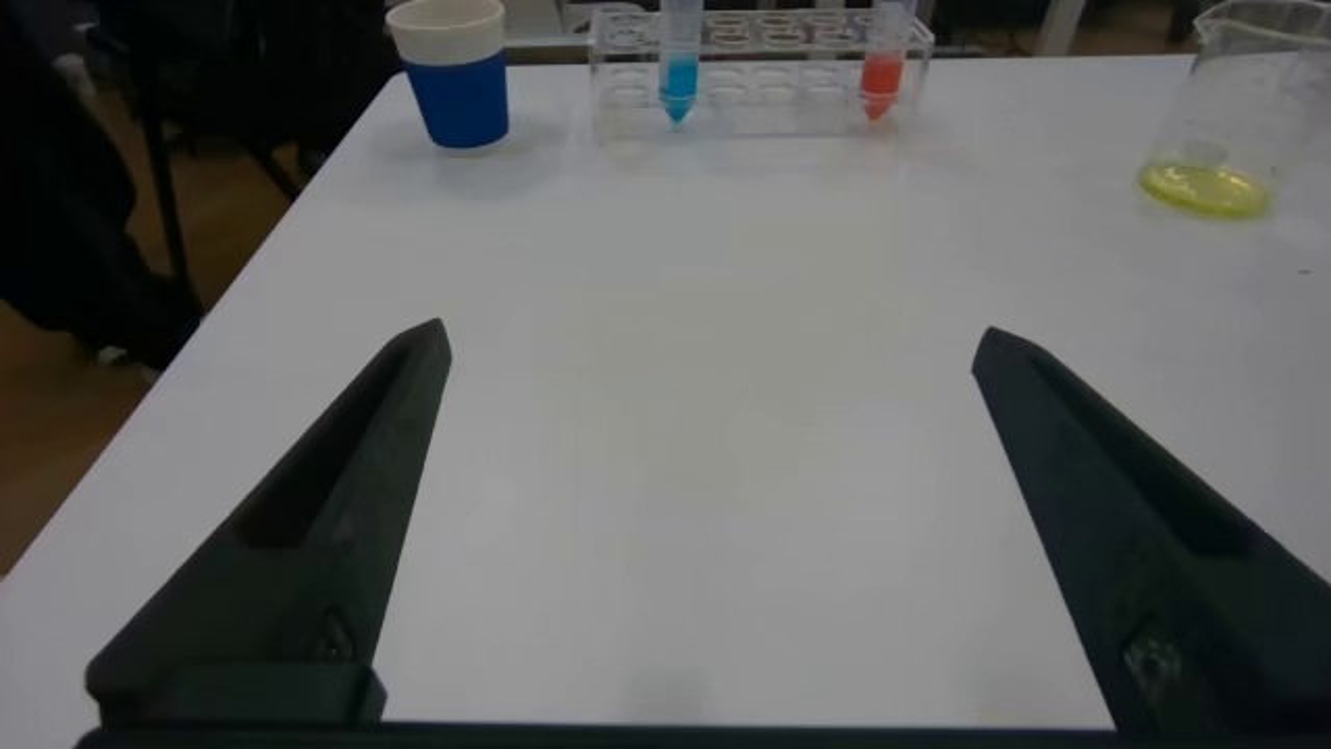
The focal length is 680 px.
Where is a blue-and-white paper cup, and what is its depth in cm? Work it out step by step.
Position in the image: (446, 30)
Opposite edges: (408, 76), (504, 72)
Apparent size = √((504 - 408)² + (76 - 72)²) = 96 px
True size ≈ 6.4 cm
Distance from the camera = focal length · true size / apparent size = 680 · 6.4 / 96 = 45.3 cm
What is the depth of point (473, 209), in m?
0.435
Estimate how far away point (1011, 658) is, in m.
0.224
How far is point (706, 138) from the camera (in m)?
0.503
